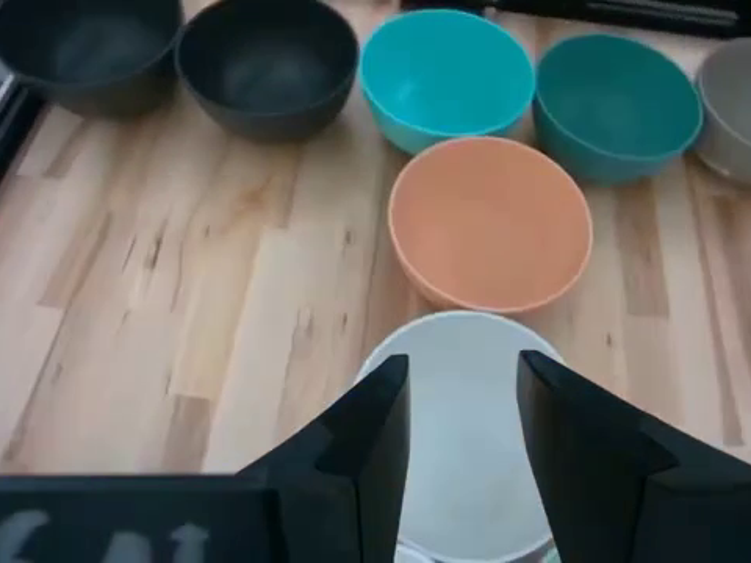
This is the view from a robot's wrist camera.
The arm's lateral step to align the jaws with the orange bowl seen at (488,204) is 5.2 centimetres right.
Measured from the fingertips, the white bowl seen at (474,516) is 27.6 centimetres away.
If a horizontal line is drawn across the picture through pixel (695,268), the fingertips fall below it.
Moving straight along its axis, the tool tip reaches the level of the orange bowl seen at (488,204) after 33.7 centimetres.
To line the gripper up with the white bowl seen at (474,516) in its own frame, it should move 3.0 centimetres right and 21.1 centimetres down.
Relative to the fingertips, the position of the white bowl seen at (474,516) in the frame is lower.
